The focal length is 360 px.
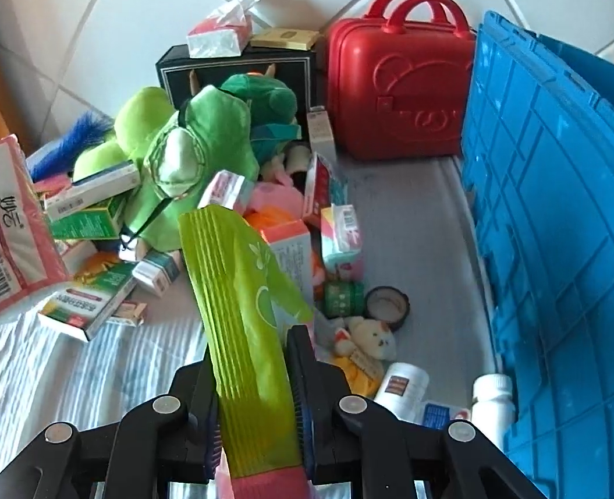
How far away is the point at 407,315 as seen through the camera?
1.363ft

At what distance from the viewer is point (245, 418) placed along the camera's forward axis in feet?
0.28

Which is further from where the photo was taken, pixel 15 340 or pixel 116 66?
pixel 116 66

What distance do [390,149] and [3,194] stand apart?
553mm

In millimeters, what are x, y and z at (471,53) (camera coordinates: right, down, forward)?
(274, -307, 471)

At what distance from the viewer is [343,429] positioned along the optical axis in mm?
75

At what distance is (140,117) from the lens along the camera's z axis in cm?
42.1

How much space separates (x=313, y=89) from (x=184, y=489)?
61.3cm

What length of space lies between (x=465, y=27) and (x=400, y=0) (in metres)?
0.12

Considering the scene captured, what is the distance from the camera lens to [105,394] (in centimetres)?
34.2

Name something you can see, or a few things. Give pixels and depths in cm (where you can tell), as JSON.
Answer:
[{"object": "green pouch", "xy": [249, 339], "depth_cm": 9.8}, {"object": "blue container", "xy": [587, 252]}]

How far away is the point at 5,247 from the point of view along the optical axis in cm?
16.7

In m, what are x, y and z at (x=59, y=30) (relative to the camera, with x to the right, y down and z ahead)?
(-0.542, -0.501, 0.552)

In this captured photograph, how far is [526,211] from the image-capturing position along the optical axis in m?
0.27

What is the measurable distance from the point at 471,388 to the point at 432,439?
34.3 cm

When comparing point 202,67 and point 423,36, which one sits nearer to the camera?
point 423,36

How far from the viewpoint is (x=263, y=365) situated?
9.4 cm

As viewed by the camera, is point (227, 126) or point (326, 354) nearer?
point (326, 354)
